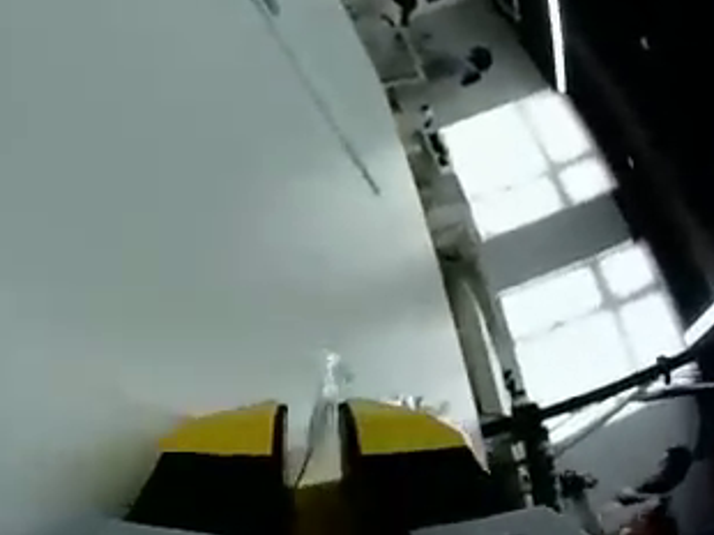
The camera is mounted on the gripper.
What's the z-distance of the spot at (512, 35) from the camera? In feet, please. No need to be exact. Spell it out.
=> nineteen feet
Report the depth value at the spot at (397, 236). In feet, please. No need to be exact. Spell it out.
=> two feet
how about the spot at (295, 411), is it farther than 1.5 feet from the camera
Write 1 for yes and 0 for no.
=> 0
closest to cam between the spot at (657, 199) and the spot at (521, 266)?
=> the spot at (657, 199)
